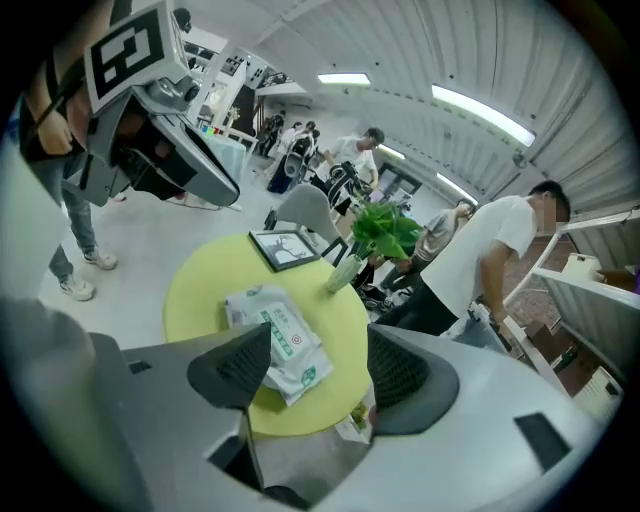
Depth estimate for the spot at pixel (303, 203), please. Give it in inches. Round it. Just the number.
40

Find the depth of the pack near (279, 335). Give it in inches. Round it. Just the number.
8

Order the spot at pixel (267, 376) and the spot at pixel (182, 281) by distance to the camera: which is closest?
spot at pixel (267, 376)

